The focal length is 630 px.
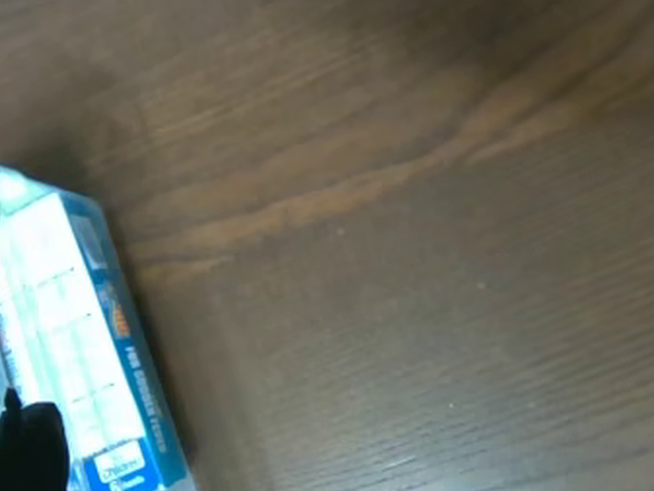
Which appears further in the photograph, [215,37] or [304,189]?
[215,37]

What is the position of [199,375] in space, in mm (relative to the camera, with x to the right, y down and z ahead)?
(-70, 72, 359)

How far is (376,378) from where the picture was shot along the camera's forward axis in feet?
1.091

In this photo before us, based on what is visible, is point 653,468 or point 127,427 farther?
point 127,427

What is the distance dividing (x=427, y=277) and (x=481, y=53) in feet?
0.406

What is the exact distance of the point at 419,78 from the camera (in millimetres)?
340

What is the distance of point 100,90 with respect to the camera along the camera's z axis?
0.392 meters

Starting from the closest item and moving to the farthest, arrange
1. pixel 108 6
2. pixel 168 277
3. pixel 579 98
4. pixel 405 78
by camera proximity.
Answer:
pixel 579 98 < pixel 405 78 < pixel 168 277 < pixel 108 6

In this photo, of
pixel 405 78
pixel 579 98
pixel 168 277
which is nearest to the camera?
pixel 579 98

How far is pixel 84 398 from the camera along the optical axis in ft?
1.116

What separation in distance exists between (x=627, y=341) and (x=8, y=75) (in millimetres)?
397

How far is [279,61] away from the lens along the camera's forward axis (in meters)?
0.362

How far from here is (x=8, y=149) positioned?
1.332ft

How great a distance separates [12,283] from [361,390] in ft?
0.644

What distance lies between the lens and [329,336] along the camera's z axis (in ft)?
1.120

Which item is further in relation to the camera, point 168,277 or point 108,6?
point 108,6

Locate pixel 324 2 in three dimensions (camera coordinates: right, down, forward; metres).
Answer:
(-0.001, -0.139, 0.358)

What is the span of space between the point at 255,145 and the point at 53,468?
0.919 feet

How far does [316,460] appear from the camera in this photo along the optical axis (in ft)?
1.108

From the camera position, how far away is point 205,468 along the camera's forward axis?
13.93 inches

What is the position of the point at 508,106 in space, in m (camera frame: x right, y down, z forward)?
(0.097, -0.074, 0.326)

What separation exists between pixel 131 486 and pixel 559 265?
0.243m

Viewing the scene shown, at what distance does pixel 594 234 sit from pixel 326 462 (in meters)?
0.182
